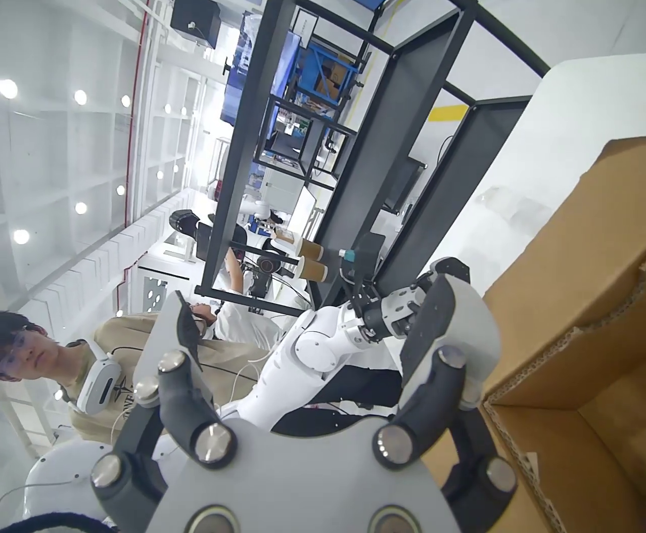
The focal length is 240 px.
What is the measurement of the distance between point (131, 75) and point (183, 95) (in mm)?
817

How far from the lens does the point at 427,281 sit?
1.107ft

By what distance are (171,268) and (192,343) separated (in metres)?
5.259

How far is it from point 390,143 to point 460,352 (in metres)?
0.576

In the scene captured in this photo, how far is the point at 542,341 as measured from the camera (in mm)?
156

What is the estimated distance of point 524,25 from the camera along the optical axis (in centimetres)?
104.0

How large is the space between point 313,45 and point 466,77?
1.554 metres

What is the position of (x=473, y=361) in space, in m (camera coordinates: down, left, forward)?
(0.029, -0.046, 0.075)

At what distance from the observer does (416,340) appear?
0.291ft

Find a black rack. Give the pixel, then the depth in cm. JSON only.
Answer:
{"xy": [353, 150], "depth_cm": 73.1}

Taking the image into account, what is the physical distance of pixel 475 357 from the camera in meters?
0.075

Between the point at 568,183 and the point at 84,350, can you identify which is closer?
the point at 568,183

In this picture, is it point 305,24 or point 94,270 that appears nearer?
point 305,24

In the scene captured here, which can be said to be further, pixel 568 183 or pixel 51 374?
pixel 51 374

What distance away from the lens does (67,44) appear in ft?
8.040

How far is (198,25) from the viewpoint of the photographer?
89.51 inches

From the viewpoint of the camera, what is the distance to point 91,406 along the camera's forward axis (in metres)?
0.605

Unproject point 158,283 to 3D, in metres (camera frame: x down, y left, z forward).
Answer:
(0.352, 3.177, 4.522)
